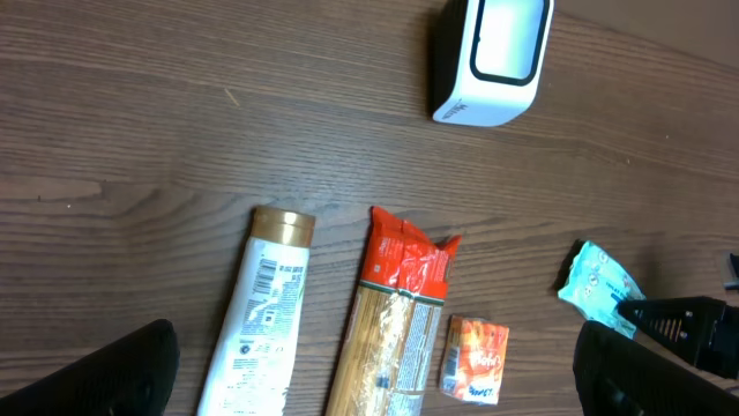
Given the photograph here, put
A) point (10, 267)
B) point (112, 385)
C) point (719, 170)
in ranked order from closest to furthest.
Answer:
point (112, 385) → point (10, 267) → point (719, 170)

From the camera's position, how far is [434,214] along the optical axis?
0.38 meters

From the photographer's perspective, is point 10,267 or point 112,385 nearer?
point 112,385

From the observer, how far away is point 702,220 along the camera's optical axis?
0.53 metres

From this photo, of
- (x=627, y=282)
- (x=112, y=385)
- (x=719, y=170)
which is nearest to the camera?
(x=112, y=385)

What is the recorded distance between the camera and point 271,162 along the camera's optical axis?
0.33 m

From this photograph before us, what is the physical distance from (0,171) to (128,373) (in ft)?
0.96

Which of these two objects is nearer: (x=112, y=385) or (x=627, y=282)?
(x=112, y=385)

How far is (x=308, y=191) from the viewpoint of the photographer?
1.112ft

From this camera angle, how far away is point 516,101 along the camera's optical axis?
346 mm

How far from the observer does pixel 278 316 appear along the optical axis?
28.9 cm

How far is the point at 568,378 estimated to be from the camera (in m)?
0.09

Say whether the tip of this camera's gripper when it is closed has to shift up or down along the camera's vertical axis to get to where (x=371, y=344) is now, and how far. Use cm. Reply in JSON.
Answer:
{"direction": "down", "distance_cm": 8.1}

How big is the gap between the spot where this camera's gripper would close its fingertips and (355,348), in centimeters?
24.1

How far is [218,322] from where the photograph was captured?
30.7 centimetres

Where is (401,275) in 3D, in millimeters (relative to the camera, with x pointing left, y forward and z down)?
(-26, 326, 57)

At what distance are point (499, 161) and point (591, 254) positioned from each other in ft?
0.52

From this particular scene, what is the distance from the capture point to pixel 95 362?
7.0 cm

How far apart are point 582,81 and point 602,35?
76 mm

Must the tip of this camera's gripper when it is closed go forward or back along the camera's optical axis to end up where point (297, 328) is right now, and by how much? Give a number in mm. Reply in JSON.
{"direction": "forward", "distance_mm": 209}

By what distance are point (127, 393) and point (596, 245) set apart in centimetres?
49.0

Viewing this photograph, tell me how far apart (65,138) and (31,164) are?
0.03m

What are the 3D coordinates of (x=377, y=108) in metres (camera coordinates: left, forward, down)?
(-0.006, 0.366, -0.099)

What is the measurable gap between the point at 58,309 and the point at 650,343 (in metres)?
0.60

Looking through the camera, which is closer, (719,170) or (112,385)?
(112,385)

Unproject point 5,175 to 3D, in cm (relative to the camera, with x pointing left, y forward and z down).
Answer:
(26.2, 26.5, -2.5)

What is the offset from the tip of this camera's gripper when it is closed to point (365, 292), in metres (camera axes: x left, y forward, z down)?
(0.004, 0.232, 0.039)
